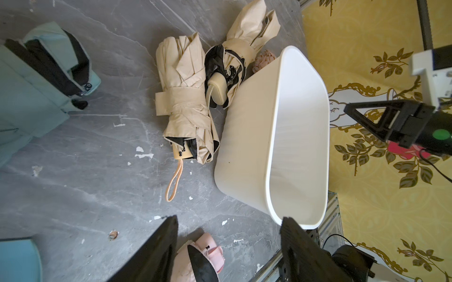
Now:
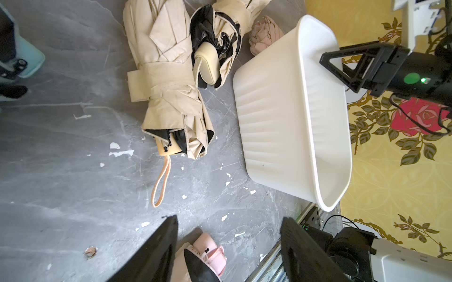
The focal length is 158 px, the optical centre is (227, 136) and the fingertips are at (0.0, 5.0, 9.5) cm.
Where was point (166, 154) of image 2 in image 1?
[180, 158]
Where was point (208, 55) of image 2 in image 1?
[218, 82]
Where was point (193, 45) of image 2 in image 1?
[207, 74]
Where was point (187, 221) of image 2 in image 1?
[192, 220]
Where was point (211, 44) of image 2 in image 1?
[221, 74]
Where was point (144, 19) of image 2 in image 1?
[173, 56]
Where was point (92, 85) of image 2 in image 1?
[128, 102]
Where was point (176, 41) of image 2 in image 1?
[194, 71]
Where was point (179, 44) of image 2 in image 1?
[196, 74]
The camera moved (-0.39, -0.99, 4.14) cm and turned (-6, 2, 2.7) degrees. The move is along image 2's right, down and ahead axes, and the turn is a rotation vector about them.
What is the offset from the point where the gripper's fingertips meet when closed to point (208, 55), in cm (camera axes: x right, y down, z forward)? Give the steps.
Match in image 1: (218, 82)
Lens distortion: small
Without the rotation = (218, 82) rotated by (6, -2, -2.7) degrees = (209, 63)
Shift in y = 63 − 55 = 8 px, too small to triangulate
Estimated depth ≈ 21.1 cm
Right of the camera ≈ -2.5 cm
Down from the camera ≈ -10.2 cm
Offset = (right, down, depth) − fingertips = (-2.5, -10.2, 21.1) − (0.0, 5.0, 9.5) = (-2.5, -15.2, 11.6) cm
If I closed now, would that point be between the fingertips? no
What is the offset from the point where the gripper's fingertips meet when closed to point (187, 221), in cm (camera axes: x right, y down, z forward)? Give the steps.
Match in image 1: (192, 220)
Lens distortion: small
Without the rotation = (192, 220) rotated by (6, -2, -2.7) degrees = (191, 202)
Shift in y = 202 − 221 = -19 px
Pixels from centre = 202 − 136 = 66 px
Depth = (focal length × move down − pixels from centre × move ahead) ÷ shift = (158 × (-0.99) − 66 × 4.14) ÷ (-19) = (-156.42 − 273.24) ÷ (-19) = -429.66 ÷ (-19) = 22.6 cm
Right of the camera ≈ -5.6 cm
Down from the camera ≈ 11.4 cm
Offset = (right, down, depth) − fingertips = (-5.6, 11.4, 22.6) − (0.0, 5.0, 9.5) = (-5.6, 6.4, 13.1) cm
If I closed now, would that point be between the fingertips? no
